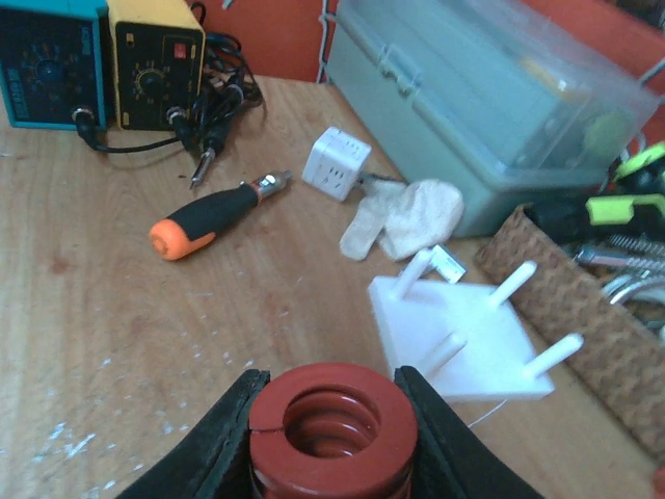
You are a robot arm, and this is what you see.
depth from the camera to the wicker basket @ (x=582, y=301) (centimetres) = 38.7
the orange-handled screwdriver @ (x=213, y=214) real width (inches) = 1.3
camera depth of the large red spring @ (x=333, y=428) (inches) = 3.1
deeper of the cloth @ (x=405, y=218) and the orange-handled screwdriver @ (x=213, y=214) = cloth
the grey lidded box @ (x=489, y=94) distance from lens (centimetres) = 42.3
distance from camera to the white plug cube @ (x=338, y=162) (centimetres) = 44.0
